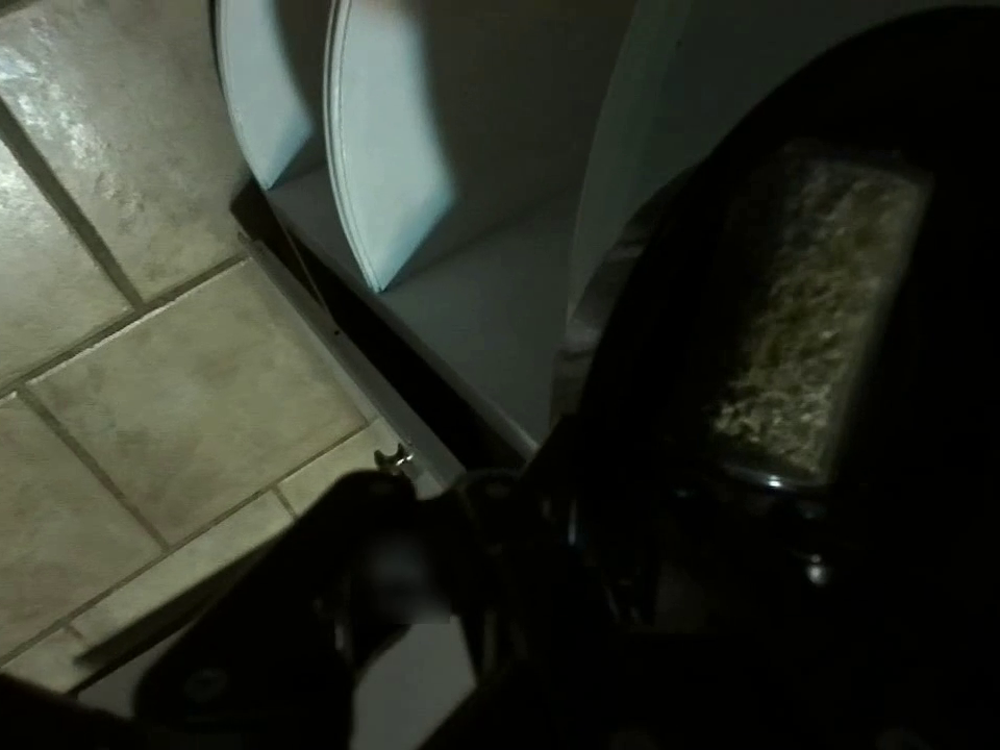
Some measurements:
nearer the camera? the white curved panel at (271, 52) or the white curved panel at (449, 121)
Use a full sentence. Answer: Of the two, the white curved panel at (271, 52) and the white curved panel at (449, 121), the one nearest the camera is the white curved panel at (449, 121).
